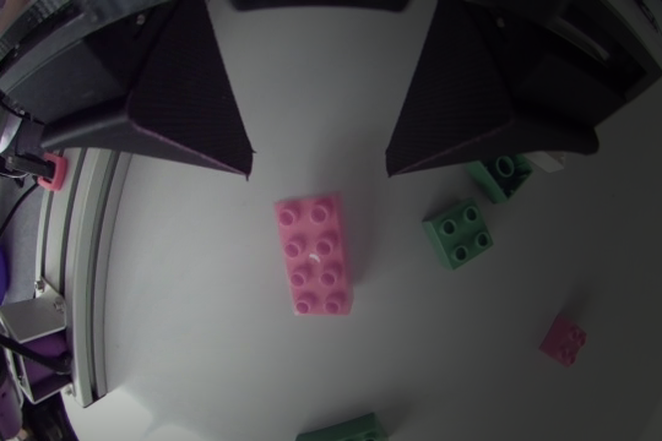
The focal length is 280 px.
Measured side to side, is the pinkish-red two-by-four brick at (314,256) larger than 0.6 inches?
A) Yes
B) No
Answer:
A) Yes
